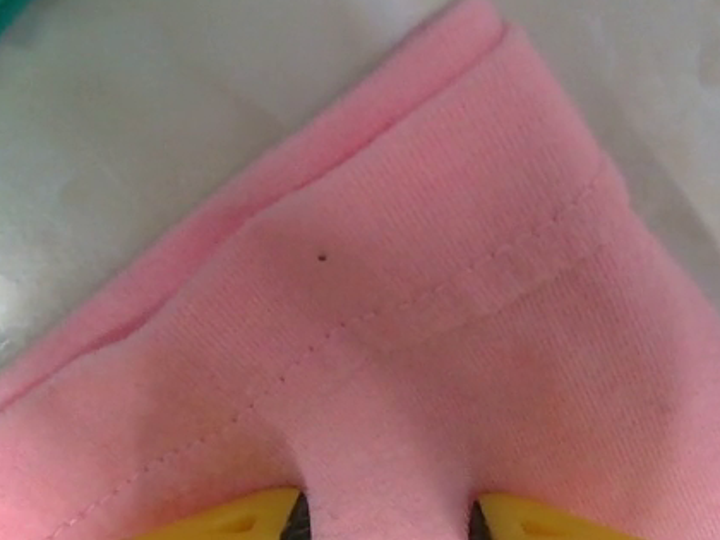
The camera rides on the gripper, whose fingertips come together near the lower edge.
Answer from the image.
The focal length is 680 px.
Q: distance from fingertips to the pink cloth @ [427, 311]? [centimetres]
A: approximately 3.0 cm
